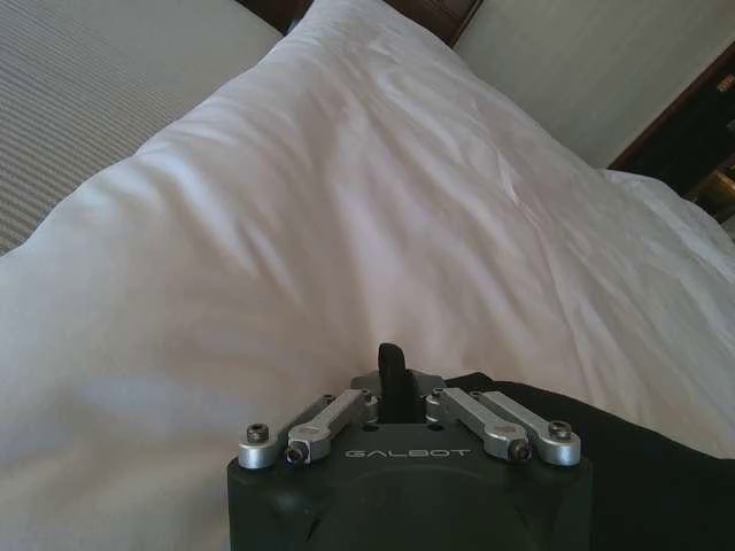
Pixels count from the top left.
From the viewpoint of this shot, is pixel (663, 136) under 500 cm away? Yes.
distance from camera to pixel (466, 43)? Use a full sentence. The estimated depth of pixel (466, 43) from the camera is 296.0 cm.
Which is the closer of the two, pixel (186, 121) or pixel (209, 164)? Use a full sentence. Weighing pixel (186, 121) against pixel (209, 164) for camera distance, the nearer is pixel (209, 164).
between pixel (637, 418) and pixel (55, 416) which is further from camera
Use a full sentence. Seen from the camera, of pixel (637, 418) and pixel (55, 416) the further one is pixel (637, 418).
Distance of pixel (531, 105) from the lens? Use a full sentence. The depth of pixel (531, 105) is 316.2 cm.
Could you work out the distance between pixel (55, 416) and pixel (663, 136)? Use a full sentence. The segment joining pixel (55, 416) and pixel (663, 136) has a length of 379.6 cm.
